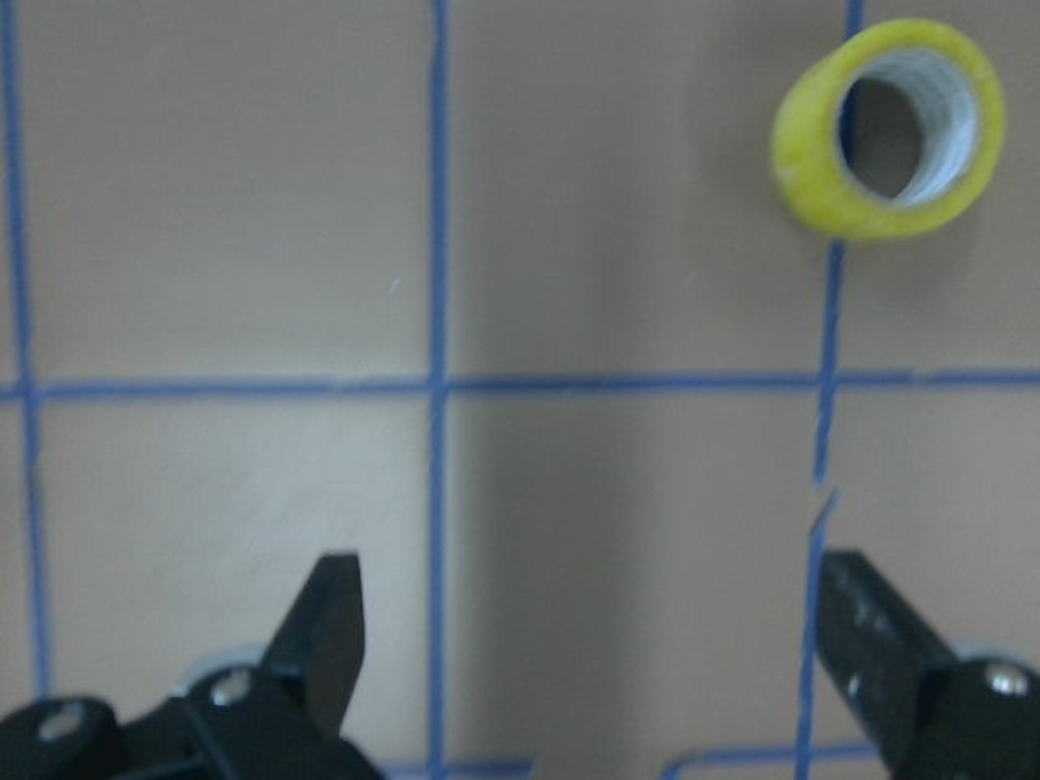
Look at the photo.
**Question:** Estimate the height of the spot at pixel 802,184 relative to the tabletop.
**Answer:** The spot at pixel 802,184 is 3.1 cm above the tabletop.

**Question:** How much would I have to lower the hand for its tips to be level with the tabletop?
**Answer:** To bring its tips level with the tabletop, the hand must descend 30.7 cm.

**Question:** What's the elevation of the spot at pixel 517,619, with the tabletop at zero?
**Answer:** Relative to the tabletop, the height of the spot at pixel 517,619 is 0.0 cm.

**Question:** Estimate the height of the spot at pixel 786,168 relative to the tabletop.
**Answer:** The spot at pixel 786,168 is 1.9 cm above the tabletop.

